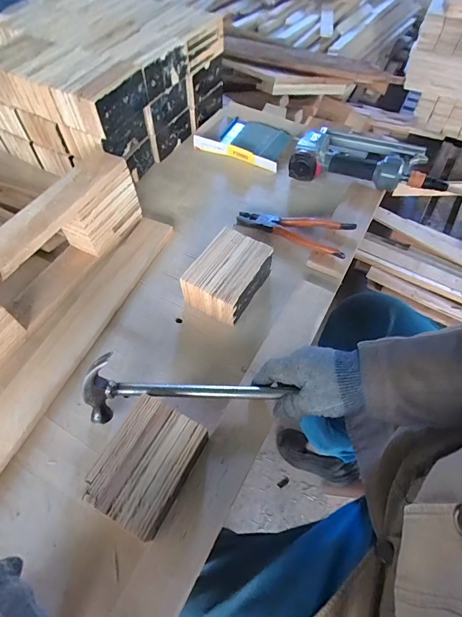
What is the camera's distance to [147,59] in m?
0.58

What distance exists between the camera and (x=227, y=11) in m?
2.02

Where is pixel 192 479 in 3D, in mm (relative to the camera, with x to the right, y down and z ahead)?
(-43, 194, 409)

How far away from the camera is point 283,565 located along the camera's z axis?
1.437 feet

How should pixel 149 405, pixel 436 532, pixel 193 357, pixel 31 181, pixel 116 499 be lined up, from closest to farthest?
pixel 436 532 → pixel 116 499 → pixel 149 405 → pixel 193 357 → pixel 31 181

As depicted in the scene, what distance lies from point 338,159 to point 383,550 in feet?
1.96

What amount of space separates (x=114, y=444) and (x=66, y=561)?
132 millimetres

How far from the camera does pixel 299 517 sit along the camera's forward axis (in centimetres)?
90.8

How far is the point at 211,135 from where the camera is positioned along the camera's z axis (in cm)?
77.0

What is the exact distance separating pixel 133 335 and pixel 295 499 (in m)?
0.68

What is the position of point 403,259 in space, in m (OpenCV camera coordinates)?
(0.551, -0.157, 1.147)

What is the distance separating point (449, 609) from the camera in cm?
22.1

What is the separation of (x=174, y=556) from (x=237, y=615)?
0.12 m

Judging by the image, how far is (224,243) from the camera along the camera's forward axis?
0.54 metres

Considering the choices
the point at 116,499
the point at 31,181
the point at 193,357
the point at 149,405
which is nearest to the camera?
the point at 116,499

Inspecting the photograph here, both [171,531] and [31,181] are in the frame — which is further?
[31,181]

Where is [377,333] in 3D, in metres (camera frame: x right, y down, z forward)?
(0.260, 0.044, 0.638)

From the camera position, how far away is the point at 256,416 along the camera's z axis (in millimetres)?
439

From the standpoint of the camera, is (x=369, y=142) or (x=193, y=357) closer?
(x=193, y=357)

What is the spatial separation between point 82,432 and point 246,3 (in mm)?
2338

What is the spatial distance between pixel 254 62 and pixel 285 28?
0.80 meters

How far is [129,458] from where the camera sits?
14.83 inches
